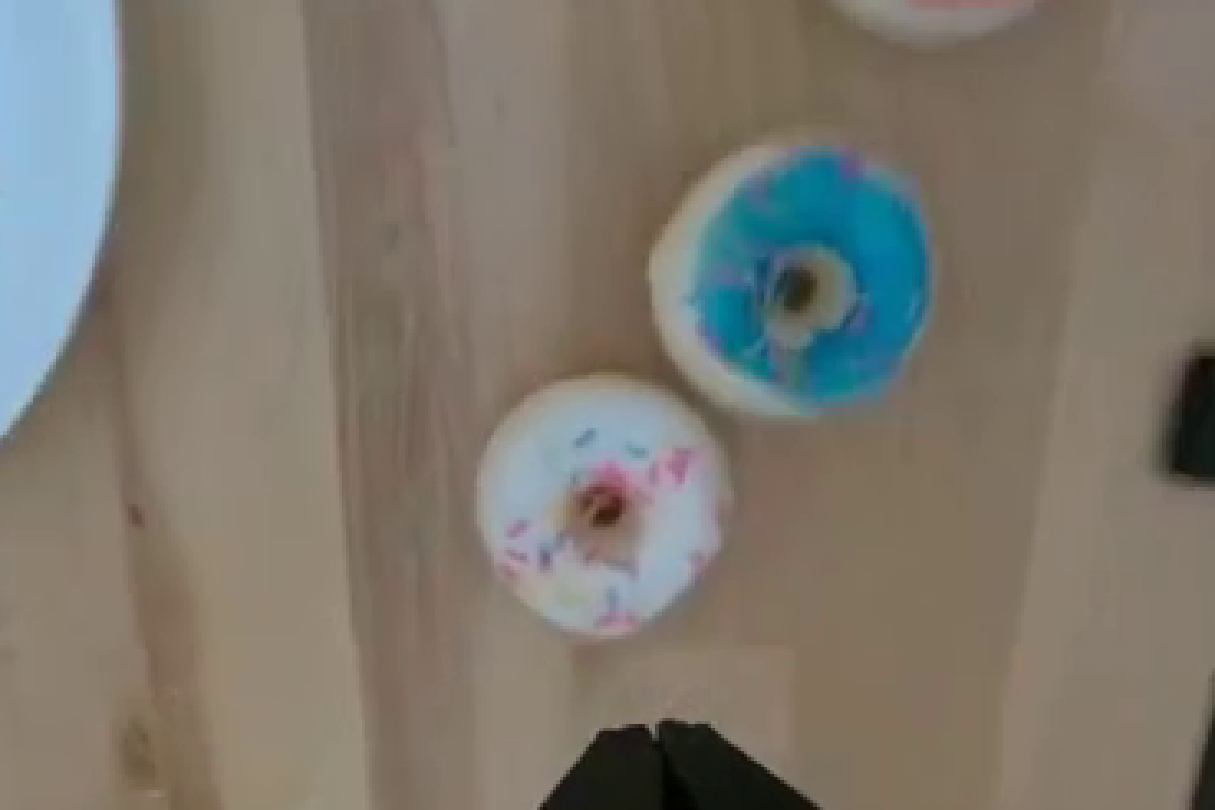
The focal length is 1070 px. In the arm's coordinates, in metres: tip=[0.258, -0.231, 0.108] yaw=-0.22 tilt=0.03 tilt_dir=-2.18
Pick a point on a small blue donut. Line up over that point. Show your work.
Small blue donut: at (795, 251)
Spot straight below the gripper: (607, 480)
Gap right in the image ≈ 0.032 m
Gap up in the image ≈ 0.041 m
Image right, in the arm's axes = (cos(yaw), sin(yaw)) = (cos(-0.22), sin(-0.22)) = (0.976, -0.218)
Image up, in the arm's axes = (-sin(yaw), cos(yaw)) = (0.218, 0.976)
Move = gap right * image right + gap up * image up = 0.032 * (0.976, -0.218) + 0.041 * (0.218, 0.976) = (0.040, 0.033) m
New position = tip + move = (0.258, -0.231) + (0.040, 0.033) = (0.298, -0.198) m
Length of the move = sqrt(0.040^2 + 0.033^2) = 0.052 m
Already lined up (within 0.02 m)? 0.052 >= 0.02, so no
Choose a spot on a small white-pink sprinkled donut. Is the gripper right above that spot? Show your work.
Small white-pink sprinkled donut: at (607, 498)
Spot straight below the gripper: (607, 480)
Gap right in the image ≈ 0.000 m
Gap up in the image ≈ -0.005 m
Image right, in the arm's axes = (cos(yaw), sin(yaw)) = (cos(-0.22), sin(-0.22)) = (0.976, -0.218)
Image up, in the arm's axes = (-sin(yaw), cos(yaw)) = (0.218, 0.976)
Move = gap right * image right + gap up * image up = 0.000 * (0.976, -0.218) + (-0.005) * (0.218, 0.976) = (-0.001, -0.005) m
New position = tip + move = (0.258, -0.231) + (-0.001, -0.005) = (0.257, -0.236) m
Length of the move = sqrt((-0.001)^2 + (-0.005)^2) = 0.005 m
Lined up (within 0.02 m)? 0.005 < 0.02, so yes
